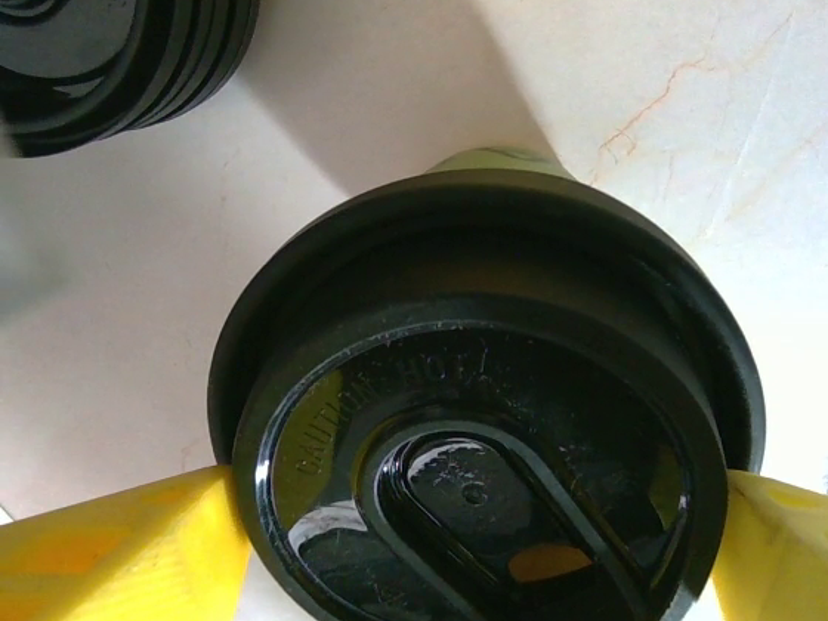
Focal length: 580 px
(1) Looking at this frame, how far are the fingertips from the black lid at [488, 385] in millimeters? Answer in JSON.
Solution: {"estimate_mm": 26}
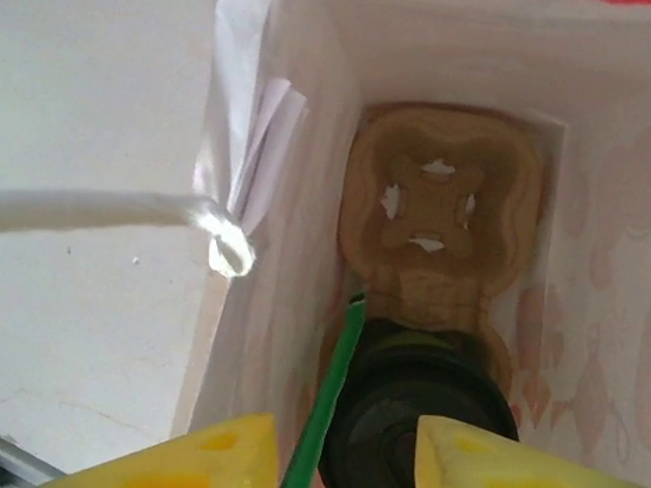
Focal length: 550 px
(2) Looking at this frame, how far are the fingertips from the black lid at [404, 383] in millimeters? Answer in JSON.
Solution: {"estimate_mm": 139}
